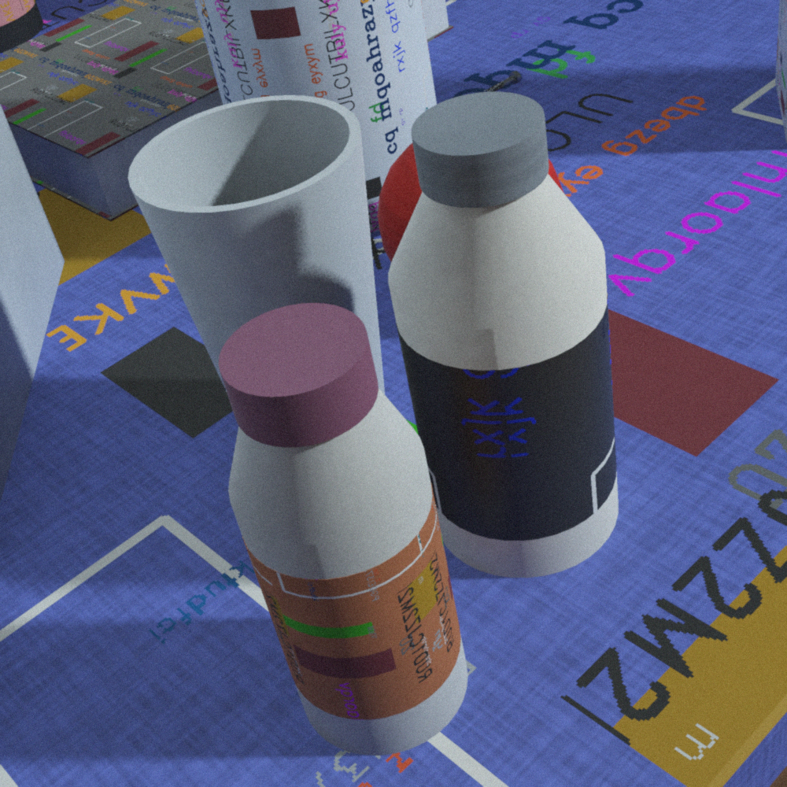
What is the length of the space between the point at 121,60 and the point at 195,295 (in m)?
0.30

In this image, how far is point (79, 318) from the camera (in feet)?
1.48

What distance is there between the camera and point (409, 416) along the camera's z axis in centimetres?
37.3

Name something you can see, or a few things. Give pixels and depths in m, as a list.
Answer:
- bottle [342, 531]: 0.230 m
- bolt [511, 79]: 0.546 m

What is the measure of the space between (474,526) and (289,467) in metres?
0.09

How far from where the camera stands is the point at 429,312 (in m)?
0.27

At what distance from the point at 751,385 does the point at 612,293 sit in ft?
0.22

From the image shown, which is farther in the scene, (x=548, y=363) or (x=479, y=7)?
(x=479, y=7)

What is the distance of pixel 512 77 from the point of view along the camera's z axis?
1.792ft

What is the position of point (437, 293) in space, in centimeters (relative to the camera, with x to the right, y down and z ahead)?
(1.0, -2.3, 26.3)

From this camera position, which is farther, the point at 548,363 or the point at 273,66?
the point at 273,66

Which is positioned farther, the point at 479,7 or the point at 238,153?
the point at 479,7

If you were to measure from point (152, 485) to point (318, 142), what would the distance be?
0.12 metres

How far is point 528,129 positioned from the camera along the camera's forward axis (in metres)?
0.25

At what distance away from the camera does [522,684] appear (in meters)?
0.29

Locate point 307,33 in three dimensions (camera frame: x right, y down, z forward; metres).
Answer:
(-0.030, -0.126, 0.401)

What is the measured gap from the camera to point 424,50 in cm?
43.9

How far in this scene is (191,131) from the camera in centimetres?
33.5
